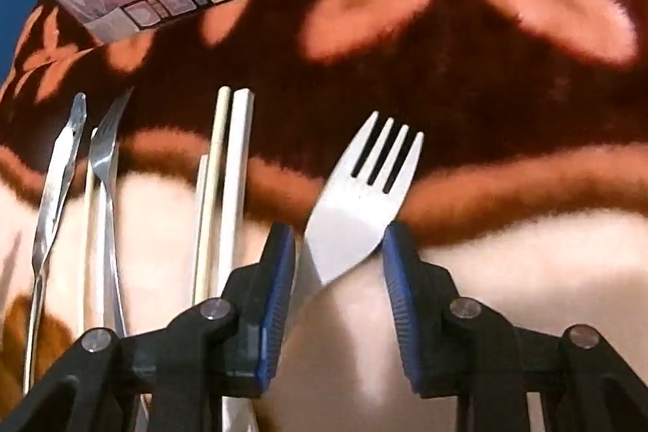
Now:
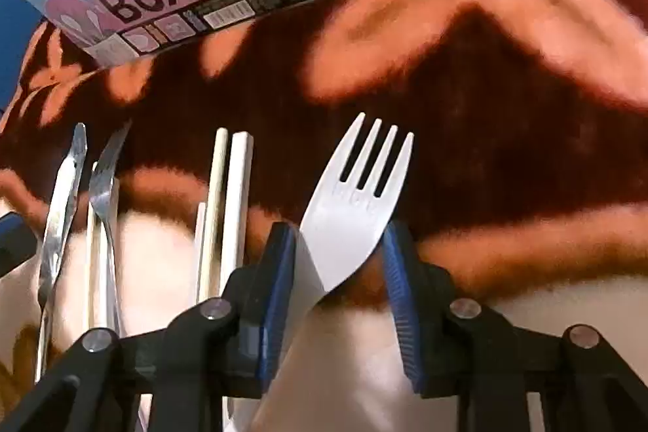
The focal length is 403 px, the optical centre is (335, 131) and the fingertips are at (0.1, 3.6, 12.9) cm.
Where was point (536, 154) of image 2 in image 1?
[516, 102]
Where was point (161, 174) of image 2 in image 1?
[162, 134]
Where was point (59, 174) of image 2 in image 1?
[57, 144]
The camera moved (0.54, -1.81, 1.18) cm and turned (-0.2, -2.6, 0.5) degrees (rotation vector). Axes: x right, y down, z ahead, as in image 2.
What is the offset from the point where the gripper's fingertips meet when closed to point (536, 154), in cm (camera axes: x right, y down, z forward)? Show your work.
Same point in image 1: (516, 102)
Lens distortion: too large to triangulate
Estimated depth ~ 11.3 cm
Right of the camera ~ 6.2 cm
Down from the camera ~ 0.7 cm
From the fingertips = (right, down, depth) - fingertips = (6.2, 0.7, 11.3) - (0.1, 3.6, 12.9) = (6.1, -2.9, -1.6) cm
Is that point where the fingertips would close? no
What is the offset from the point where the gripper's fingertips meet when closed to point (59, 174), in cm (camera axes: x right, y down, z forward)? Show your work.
Same point in image 1: (57, 144)
Lens distortion: too large to triangulate
Estimated depth ~ 20.3 cm
Right of the camera ~ -16.8 cm
Down from the camera ~ 2.6 cm
From the fingertips = (right, down, depth) - fingertips = (-16.8, 2.6, 20.3) - (0.1, 3.6, 12.9) = (-16.9, -1.0, 7.4) cm
Is that point where the fingertips would close? no
